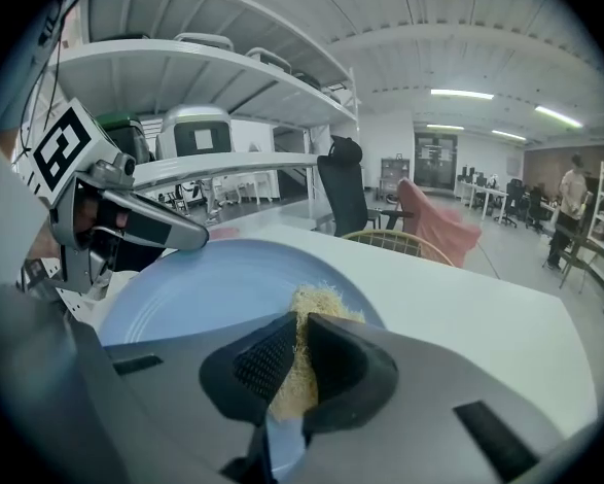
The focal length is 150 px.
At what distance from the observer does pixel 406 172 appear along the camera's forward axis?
3748 mm

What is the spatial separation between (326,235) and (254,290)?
0.950 ft

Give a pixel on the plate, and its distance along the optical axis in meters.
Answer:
[196, 290], 0.148 meters

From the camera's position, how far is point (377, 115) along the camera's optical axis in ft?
11.275

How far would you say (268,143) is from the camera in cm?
322.8

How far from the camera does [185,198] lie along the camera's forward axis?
392.2cm

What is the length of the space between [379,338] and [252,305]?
0.427 ft

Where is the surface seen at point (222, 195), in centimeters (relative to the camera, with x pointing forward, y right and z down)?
(422.9, -235.5, -137.9)

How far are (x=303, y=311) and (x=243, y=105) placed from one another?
1.211 metres

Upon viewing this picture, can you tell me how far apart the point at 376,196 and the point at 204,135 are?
4758mm

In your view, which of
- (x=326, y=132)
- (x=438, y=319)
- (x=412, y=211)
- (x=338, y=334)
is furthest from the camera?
(x=326, y=132)

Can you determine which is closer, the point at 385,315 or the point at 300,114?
the point at 385,315

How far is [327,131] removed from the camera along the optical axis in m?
1.540

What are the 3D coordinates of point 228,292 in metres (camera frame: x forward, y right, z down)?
(0.157, -0.079, 0.055)

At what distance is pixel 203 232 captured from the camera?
0.469 feet

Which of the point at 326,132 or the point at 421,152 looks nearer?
the point at 326,132

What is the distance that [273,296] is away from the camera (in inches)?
6.29

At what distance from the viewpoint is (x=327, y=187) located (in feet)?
2.627

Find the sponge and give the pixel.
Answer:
(312, 310)
